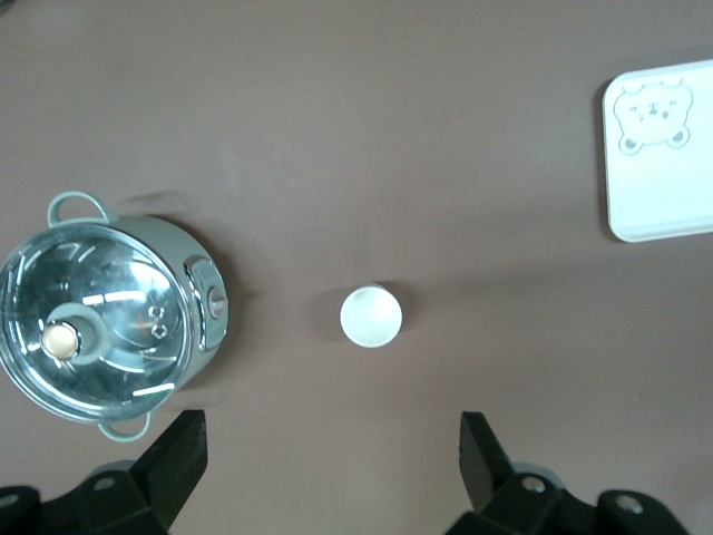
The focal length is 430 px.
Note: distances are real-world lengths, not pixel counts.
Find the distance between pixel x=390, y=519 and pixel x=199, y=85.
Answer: 70.4 cm
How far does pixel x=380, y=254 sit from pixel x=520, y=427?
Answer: 33.7 cm
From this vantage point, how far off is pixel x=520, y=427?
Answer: 64.7 cm
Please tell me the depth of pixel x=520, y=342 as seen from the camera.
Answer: 62.7 cm
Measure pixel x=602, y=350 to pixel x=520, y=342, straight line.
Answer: 12.0 cm
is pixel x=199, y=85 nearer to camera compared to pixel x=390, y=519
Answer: Yes
